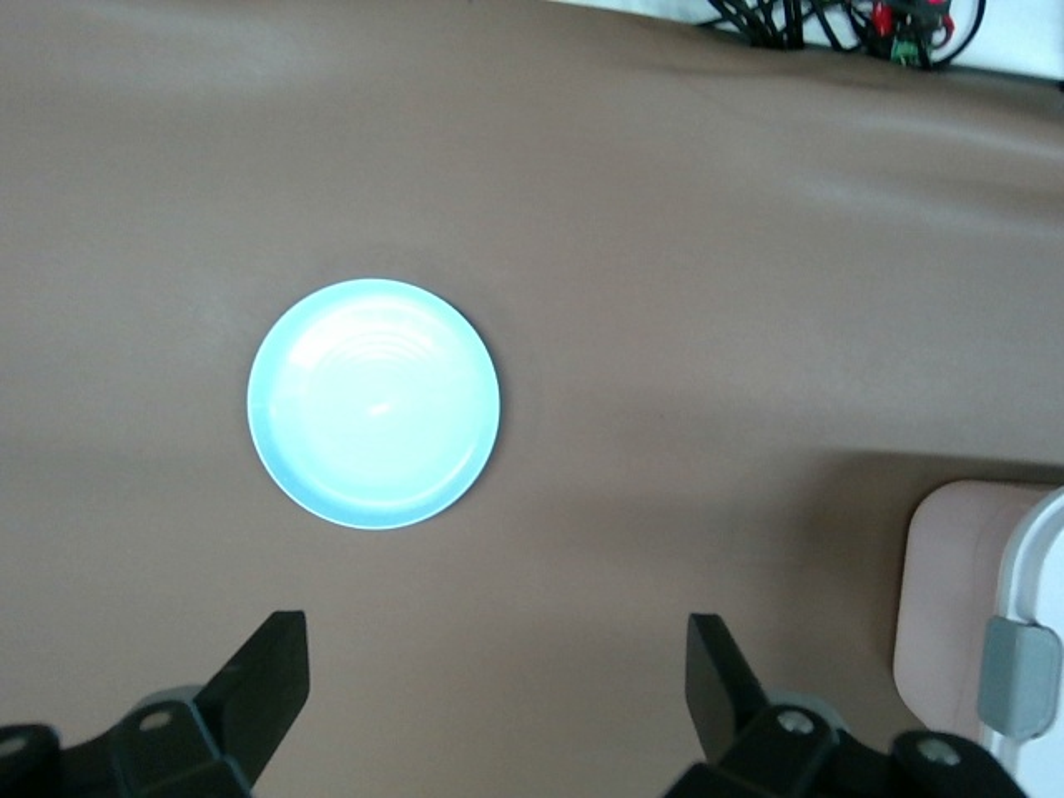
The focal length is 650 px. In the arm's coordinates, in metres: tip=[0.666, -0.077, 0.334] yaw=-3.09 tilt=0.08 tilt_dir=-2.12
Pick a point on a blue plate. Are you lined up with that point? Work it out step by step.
Blue plate: pixel (374, 404)
Where the gripper would land: (504, 479)
Error right in the picture ≈ -0.097 m
Error up in the picture ≈ 0.059 m
Picture right, in the arm's axes = (cos(yaw), sin(yaw)) = (cos(-3.09), sin(-3.09)) = (-0.999, -0.052)
Picture up, in the arm's axes = (-sin(yaw), cos(yaw)) = (0.052, -0.999)
Move = error right * picture right + error up * picture up = -0.097 * (-0.999, -0.052) + 0.059 * (0.052, -0.999) = (0.100, -0.054) m
New position = tip + move = (0.666, -0.077) + (0.100, -0.054) = (0.766, -0.131) m
Length of the move = sqrt(0.100^2 + (-0.054)^2) = 0.114 m
Lined up (within 0.02 m)? 0.114 >= 0.02, so no
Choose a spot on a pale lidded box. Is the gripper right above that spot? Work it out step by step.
Pale lidded box: pixel (981, 617)
Where the gripper would land: (504, 479)
Error right in the picture ≈ 0.294 m
Error up in the picture ≈ -0.078 m
Picture right, in the arm's axes = (cos(yaw), sin(yaw)) = (cos(-3.09), sin(-3.09)) = (-0.999, -0.052)
Picture up, in the arm's axes = (-sin(yaw), cos(yaw)) = (0.052, -0.999)
Move = error right * picture right + error up * picture up = 0.294 * (-0.999, -0.052) + (-0.078) * (0.052, -0.999) = (-0.298, 0.063) m
New position = tip + move = (0.666, -0.077) + (-0.298, 0.063) = (0.368, -0.014) m
Length of the move = sqrt((-0.298)^2 + 0.063^2) = 0.305 m
Lined up (within 0.02 m)? 0.305 >= 0.02, so no
